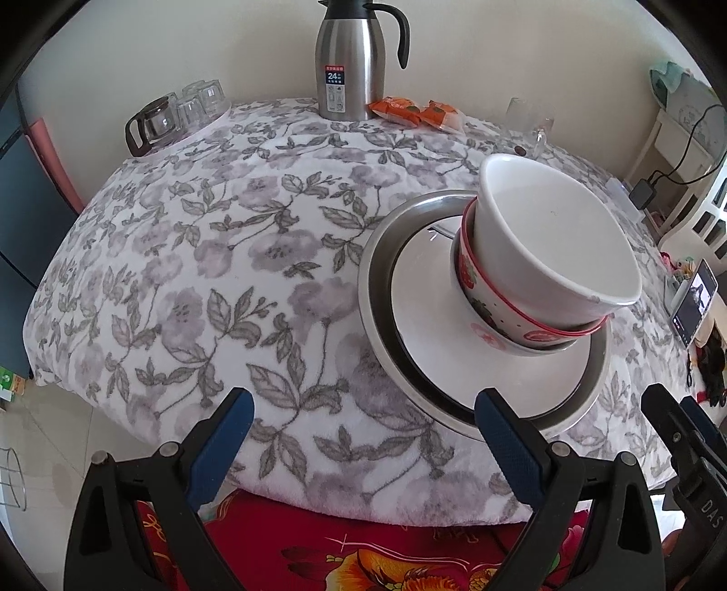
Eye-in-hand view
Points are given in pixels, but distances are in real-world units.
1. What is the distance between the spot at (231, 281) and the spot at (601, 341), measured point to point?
roughly 357 millimeters
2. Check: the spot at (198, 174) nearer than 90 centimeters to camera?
yep
